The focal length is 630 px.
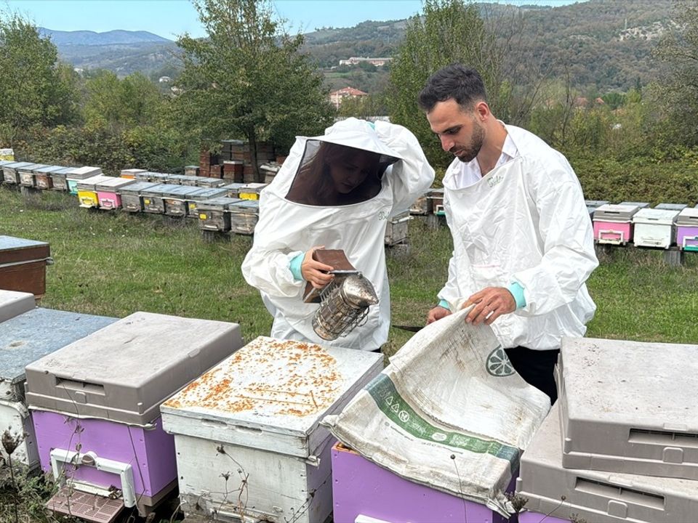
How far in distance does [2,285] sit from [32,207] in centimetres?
816

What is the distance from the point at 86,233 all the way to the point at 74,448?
7.66 m

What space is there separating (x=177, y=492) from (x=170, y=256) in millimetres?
5885

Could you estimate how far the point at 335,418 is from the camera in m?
1.58

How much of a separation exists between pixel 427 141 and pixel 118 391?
1503cm

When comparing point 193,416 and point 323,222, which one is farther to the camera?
point 323,222

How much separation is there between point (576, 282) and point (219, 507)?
4.10 feet

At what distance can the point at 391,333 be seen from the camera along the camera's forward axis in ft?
16.5

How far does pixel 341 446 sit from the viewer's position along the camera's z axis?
5.38 ft

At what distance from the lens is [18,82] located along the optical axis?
21692mm

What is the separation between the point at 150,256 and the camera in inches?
303

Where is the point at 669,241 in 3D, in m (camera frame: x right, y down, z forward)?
(3.31, -0.21, 6.45)

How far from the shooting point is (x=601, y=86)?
42506 mm

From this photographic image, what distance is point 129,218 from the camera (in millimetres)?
9608

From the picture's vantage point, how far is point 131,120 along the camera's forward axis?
32032 millimetres

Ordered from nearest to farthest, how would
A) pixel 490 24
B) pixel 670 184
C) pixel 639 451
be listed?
pixel 639 451 → pixel 670 184 → pixel 490 24

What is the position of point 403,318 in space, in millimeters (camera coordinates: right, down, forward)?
(485, 509, 5646)

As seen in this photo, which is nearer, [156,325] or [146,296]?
[156,325]

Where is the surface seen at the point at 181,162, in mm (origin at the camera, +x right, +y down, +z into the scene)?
(-4906, -2912, 18813)

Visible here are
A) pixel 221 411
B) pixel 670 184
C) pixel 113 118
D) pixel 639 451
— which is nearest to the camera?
pixel 639 451

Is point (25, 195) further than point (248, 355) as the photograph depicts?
Yes

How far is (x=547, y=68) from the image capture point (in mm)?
16032

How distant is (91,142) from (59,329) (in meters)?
16.7
